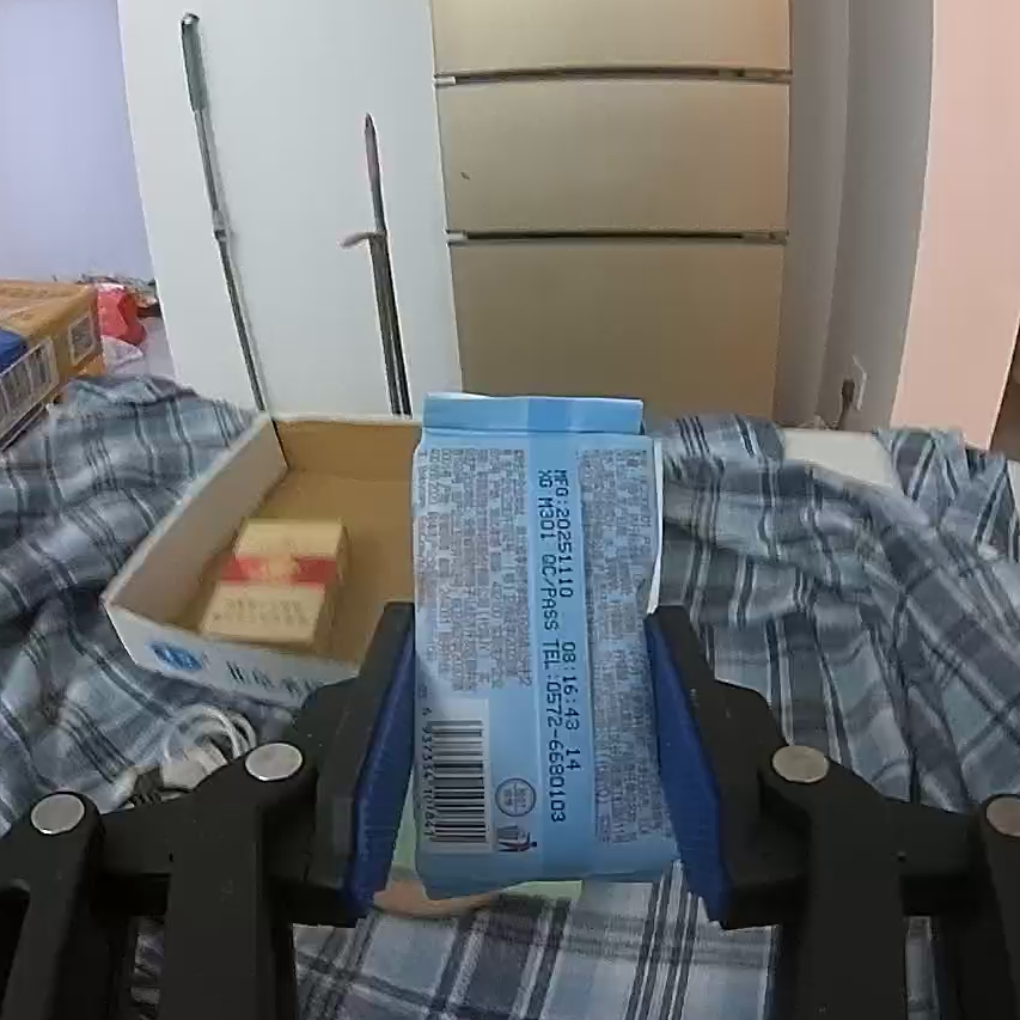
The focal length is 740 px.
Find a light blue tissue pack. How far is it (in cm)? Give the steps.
Position in the image: (535, 630)
Endpoints: (416, 646), (647, 636)
Size in the image = sqrt((647 - 416)^2 + (646 - 636)^2) = 231 px
Physical size ≈ 3.5 cm
Depth = focal length * physical size / size in the image = 740 * 3.5 / 231 = 11.2 cm
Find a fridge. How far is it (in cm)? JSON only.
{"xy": [612, 32], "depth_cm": 92.8}
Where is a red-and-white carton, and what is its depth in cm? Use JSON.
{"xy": [278, 582], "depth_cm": 33.3}
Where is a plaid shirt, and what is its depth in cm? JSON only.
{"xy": [863, 594], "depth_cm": 32.7}
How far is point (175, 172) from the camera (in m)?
1.611
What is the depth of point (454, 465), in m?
0.118
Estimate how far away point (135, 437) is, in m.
0.483
